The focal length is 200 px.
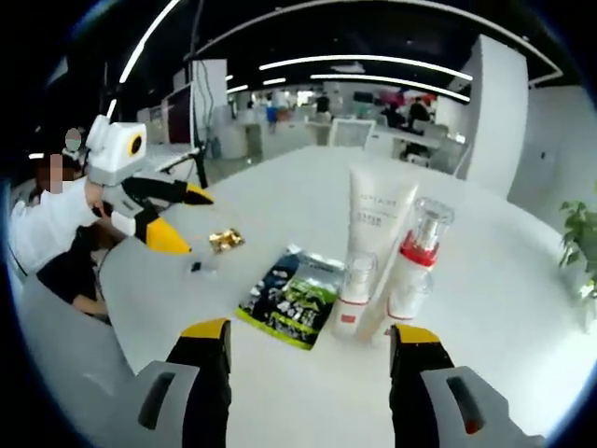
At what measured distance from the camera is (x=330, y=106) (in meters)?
3.544

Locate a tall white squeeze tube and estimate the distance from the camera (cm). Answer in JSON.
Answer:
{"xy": [373, 233], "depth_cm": 17.7}

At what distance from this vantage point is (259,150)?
3.103m

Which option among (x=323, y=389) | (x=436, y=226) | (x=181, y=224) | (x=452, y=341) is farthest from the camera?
(x=181, y=224)

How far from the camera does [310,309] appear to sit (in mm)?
251

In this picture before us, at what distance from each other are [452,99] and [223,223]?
5272 mm

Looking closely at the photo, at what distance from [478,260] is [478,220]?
0.747 ft

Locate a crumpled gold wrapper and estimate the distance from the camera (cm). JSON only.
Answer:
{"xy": [225, 240], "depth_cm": 37.0}

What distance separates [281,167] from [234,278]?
1.804 feet

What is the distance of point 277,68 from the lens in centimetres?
319.9

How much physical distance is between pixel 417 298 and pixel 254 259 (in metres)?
0.266

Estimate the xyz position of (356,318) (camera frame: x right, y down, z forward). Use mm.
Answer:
(47, 88, 186)

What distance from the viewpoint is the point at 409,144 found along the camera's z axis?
211.9 cm

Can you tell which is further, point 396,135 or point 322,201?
point 396,135

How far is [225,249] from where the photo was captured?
1.141ft

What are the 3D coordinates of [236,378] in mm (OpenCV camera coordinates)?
(-85, 165, 168)

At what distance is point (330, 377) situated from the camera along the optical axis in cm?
17.6

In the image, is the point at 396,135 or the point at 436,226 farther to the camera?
the point at 396,135

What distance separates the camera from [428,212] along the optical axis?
14.6 centimetres

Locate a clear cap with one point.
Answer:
[353,297]
